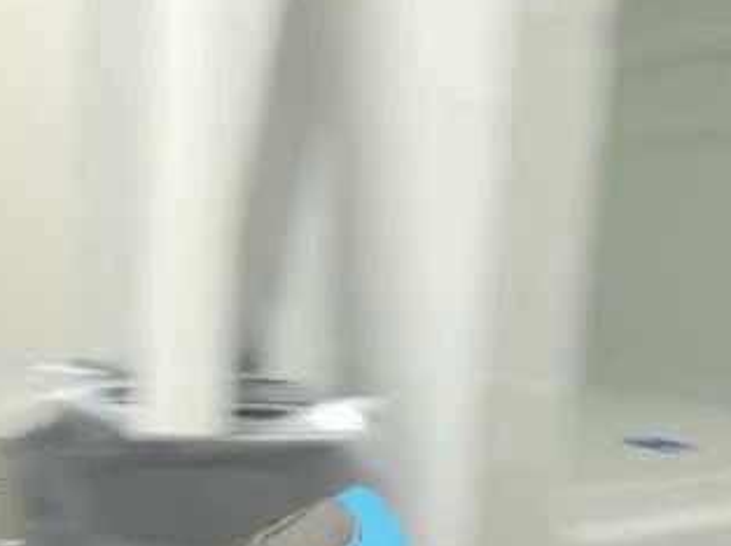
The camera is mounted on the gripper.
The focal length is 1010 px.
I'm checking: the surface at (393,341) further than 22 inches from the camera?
nope
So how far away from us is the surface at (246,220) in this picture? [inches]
14.3
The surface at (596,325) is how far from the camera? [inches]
23.6
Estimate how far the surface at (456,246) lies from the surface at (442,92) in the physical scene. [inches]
1.6
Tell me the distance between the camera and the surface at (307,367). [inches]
13.3
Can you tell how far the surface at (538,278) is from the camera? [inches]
10.9
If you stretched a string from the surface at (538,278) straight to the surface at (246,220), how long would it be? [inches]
4.9
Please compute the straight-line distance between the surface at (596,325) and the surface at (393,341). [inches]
12.8
